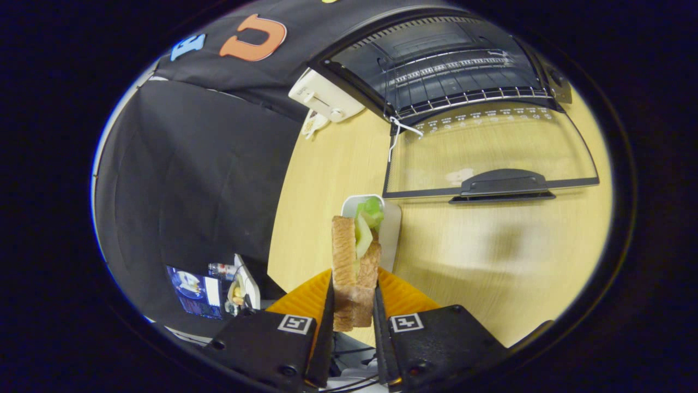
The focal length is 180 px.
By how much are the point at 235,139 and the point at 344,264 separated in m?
0.901

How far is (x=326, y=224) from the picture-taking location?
0.326m

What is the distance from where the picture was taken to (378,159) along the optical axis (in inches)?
11.49

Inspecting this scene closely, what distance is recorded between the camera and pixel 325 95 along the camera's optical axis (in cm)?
28.5

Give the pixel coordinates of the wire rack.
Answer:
(463, 99)

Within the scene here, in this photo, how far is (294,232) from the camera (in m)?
0.395

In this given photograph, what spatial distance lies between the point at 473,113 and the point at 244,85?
2.891ft

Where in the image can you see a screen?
(199, 292)

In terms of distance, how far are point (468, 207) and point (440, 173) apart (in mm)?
65

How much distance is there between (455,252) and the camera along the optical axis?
0.543ft

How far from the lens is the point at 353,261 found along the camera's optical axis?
0.111m

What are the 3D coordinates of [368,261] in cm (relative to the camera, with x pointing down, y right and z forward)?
(4.9, 1.0, 11.5)

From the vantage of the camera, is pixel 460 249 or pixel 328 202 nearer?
pixel 460 249

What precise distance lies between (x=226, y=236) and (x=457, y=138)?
3.472 ft

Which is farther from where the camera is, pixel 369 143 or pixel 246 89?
pixel 246 89

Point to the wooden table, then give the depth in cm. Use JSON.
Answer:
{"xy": [491, 256], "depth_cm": 13.4}

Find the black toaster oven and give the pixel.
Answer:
(436, 60)

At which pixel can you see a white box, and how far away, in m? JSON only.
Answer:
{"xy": [324, 99], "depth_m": 0.294}

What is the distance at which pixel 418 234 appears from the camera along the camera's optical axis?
0.671 feet

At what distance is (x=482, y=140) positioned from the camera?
0.569 ft

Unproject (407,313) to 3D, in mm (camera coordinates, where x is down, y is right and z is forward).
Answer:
(68, 28, 69)

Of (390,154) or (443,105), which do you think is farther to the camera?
(390,154)

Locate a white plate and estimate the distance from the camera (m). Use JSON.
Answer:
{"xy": [390, 223], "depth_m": 0.198}
